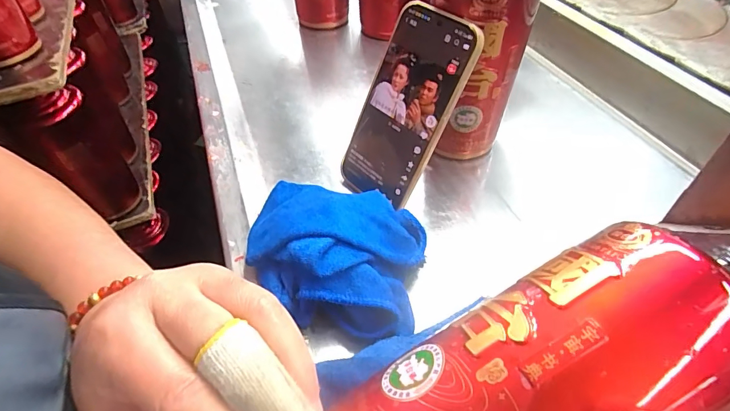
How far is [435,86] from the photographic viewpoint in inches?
12.25

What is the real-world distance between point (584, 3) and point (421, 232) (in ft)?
1.465

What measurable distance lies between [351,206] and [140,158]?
1.610 ft

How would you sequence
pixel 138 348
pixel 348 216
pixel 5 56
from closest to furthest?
pixel 138 348 → pixel 348 216 → pixel 5 56

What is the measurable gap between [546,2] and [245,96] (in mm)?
414

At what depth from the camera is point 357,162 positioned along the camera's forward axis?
369 mm

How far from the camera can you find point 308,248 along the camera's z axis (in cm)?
27.7

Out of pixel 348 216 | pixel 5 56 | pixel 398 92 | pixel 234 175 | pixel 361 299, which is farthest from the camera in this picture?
pixel 5 56

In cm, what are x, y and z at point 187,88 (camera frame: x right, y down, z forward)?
(-52.2, -34.4, 122.5)

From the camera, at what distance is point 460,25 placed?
0.292 metres

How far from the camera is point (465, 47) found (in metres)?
0.293

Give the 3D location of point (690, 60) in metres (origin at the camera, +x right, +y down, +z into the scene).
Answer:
(0.353, -0.157, 0.440)

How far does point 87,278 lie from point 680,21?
0.661 meters

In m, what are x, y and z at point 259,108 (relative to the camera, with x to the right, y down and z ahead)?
(-0.119, -0.110, 0.473)

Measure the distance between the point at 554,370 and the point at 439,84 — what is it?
0.732 feet

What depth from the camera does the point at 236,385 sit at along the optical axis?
14.8 cm

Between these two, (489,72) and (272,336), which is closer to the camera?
(272,336)

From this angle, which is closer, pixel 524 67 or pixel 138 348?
pixel 138 348

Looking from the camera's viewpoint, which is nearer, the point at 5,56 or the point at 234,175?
the point at 234,175

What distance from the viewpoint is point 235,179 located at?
1.269ft

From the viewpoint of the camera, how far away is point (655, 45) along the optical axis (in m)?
0.464

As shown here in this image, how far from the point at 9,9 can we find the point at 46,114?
10.5cm

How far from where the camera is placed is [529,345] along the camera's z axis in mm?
152
